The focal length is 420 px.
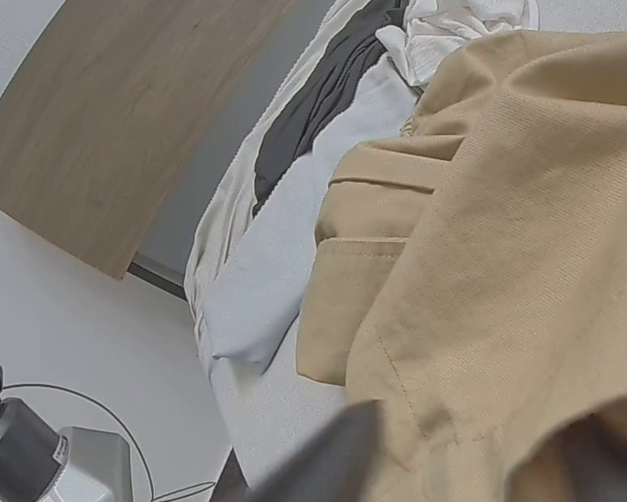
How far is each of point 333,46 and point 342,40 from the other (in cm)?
3.6

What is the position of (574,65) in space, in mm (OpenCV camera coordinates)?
(63, -46, 83)

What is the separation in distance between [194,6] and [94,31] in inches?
8.18

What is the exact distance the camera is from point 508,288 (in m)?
0.093

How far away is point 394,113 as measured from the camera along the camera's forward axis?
34.9cm

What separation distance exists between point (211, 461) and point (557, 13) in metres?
1.233

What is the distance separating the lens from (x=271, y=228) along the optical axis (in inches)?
17.48

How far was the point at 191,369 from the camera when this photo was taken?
3.407 ft

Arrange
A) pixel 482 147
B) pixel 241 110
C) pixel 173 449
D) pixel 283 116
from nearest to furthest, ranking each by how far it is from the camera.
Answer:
pixel 482 147, pixel 283 116, pixel 241 110, pixel 173 449

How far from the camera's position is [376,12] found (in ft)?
1.543

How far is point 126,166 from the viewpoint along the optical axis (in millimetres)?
844

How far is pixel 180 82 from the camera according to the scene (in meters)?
0.837

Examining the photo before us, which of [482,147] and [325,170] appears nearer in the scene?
[482,147]

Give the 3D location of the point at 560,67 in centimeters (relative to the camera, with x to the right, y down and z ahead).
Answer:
(6.0, -4.6, 8.5)

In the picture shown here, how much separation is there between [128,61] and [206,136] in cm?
21.9

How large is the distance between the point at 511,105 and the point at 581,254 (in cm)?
4.1

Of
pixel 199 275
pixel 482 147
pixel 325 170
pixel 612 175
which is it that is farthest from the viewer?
pixel 199 275

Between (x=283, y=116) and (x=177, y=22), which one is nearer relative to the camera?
(x=283, y=116)

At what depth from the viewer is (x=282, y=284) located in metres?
0.379

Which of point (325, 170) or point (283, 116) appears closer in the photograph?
point (325, 170)

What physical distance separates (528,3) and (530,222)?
0.273 metres

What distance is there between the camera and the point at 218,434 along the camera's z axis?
3.622 feet

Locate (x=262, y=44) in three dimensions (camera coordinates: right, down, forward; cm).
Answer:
(-13.0, -43.2, 85.9)
